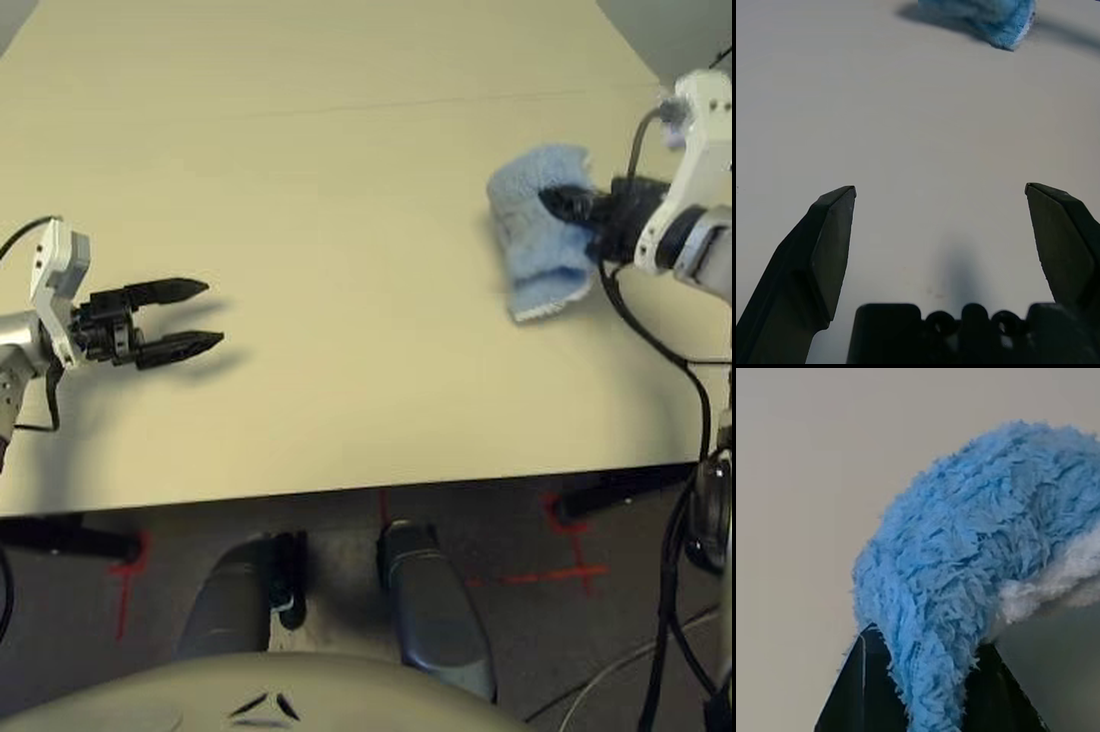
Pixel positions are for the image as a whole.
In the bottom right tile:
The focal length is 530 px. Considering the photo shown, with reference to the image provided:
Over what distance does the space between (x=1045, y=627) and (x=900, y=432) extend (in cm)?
14.2

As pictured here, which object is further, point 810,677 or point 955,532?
point 810,677

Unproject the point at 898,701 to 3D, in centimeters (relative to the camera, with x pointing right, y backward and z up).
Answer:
(-0.4, -9.2, -2.7)

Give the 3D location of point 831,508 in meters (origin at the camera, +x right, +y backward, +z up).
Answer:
(-0.046, -0.280, 0.022)

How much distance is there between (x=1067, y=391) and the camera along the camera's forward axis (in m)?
0.296

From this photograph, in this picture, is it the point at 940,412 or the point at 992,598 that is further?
the point at 940,412

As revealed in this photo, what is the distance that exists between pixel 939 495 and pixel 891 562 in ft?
0.061

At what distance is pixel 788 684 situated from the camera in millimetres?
225

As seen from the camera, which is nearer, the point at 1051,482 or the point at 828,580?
the point at 1051,482

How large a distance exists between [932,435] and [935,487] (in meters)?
0.184

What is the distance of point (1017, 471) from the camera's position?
0.369 feet

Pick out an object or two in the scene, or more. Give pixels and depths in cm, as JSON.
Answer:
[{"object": "rag", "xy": [991, 560], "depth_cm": 10.5}]

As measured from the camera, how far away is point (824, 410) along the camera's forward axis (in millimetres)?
327

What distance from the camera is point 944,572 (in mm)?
102

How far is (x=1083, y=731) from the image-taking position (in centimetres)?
19.8

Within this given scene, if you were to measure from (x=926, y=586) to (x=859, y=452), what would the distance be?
212 millimetres

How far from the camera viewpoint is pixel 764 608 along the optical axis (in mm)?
251

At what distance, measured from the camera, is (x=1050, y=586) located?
4.44 inches
